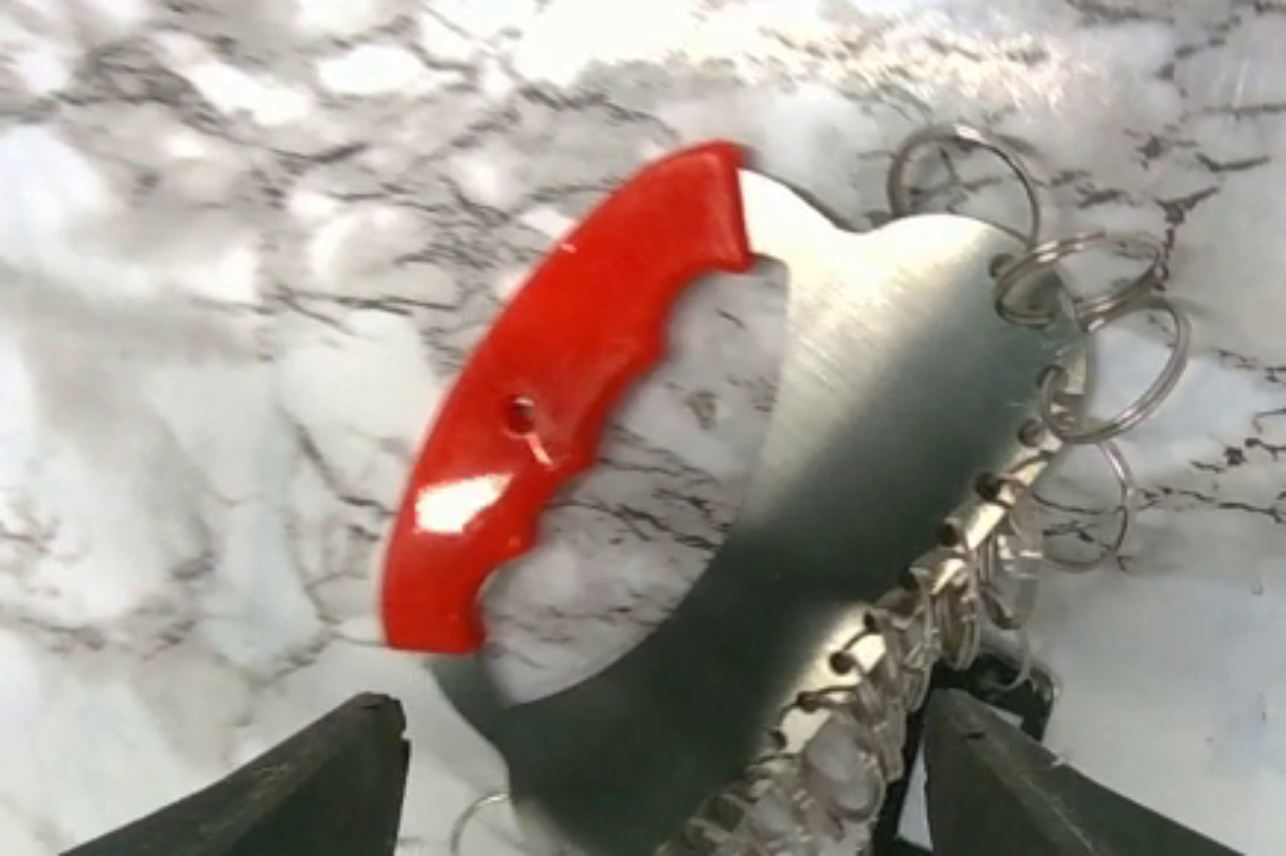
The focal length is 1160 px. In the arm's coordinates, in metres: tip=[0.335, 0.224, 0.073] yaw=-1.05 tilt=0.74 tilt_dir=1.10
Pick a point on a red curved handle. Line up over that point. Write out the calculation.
Red curved handle: at (525, 413)
Spot straight below the gripper: (813, 602)
Gap right in the image ≈ -0.052 m
Gap up in the image ≈ 0.030 m
Image right, in the arm's axes = (cos(yaw), sin(yaw)) = (cos(-1.05), sin(-1.05)) = (0.498, -0.867)
Image up, in the arm's axes = (-sin(yaw), cos(yaw)) = (0.867, 0.498)
Move = gap right × image right + gap up × image up = -0.052 × (0.498, -0.867) + 0.030 × (0.867, 0.498) = (0.000, 0.060) m
Target = tip + move = (0.335, 0.224) + (0.000, 0.060) = (0.335, 0.284) m
Distance to move = √(0.000² + 0.060²) = 0.060 m
Lined up already (within 0.02 m)? 0.060 ≥ 0.02, so no
